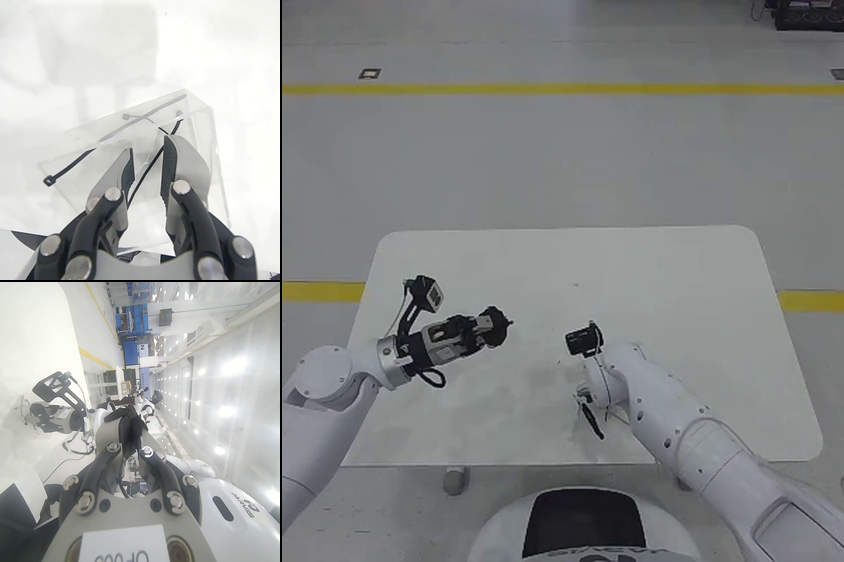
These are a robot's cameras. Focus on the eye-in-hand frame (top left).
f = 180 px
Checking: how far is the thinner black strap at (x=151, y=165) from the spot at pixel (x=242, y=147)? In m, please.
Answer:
0.074 meters.
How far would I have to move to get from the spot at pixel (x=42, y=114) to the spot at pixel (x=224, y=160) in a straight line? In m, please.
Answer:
0.145 meters.
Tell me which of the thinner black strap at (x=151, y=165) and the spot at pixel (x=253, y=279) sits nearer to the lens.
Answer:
The spot at pixel (x=253, y=279).
